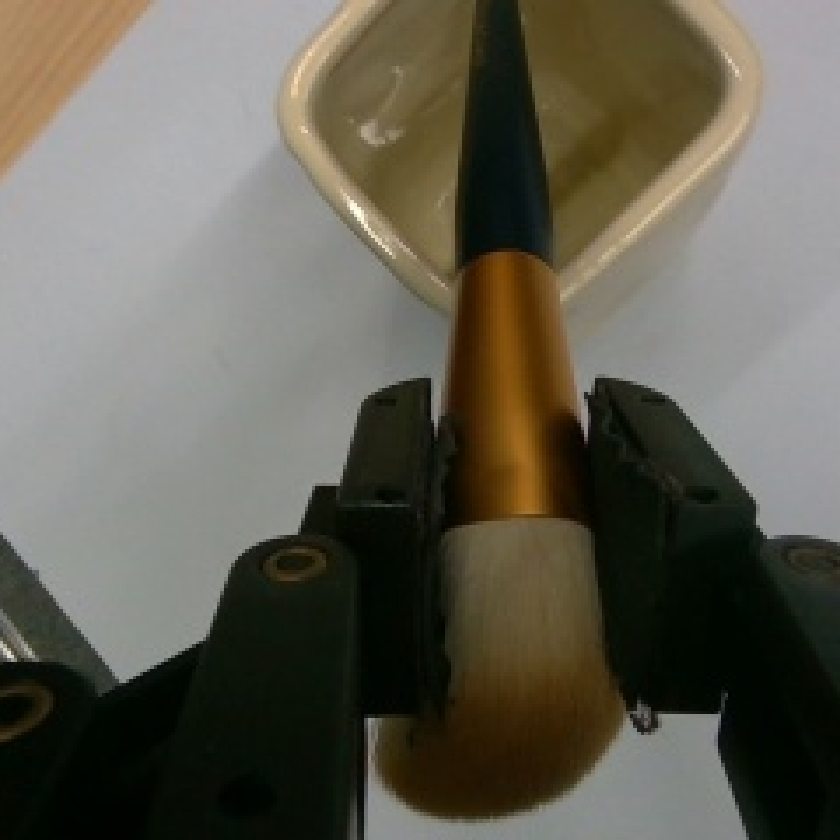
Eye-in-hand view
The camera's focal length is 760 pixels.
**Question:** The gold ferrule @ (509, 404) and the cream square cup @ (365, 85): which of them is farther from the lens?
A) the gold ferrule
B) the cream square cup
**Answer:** B

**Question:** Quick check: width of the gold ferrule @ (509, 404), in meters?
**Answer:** 0.017 meters

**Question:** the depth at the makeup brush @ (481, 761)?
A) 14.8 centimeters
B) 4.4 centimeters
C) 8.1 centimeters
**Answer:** C

